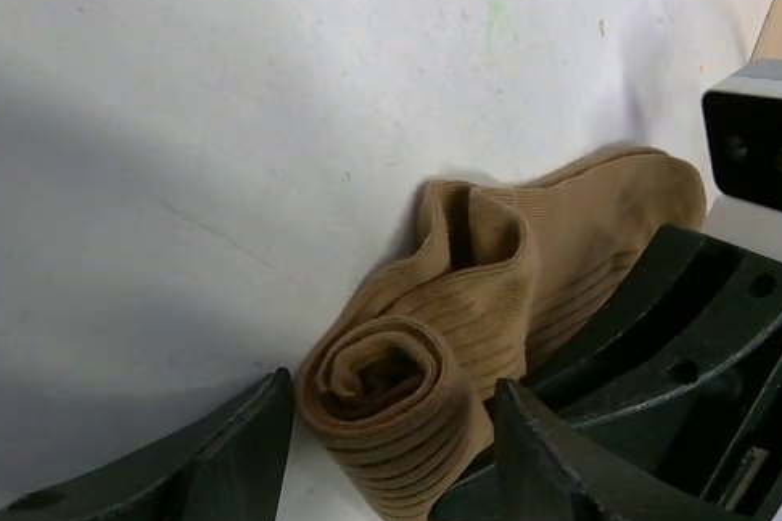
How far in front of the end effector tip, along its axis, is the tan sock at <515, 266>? around 4.2 centimeters
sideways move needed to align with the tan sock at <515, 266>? right 3.4 centimeters
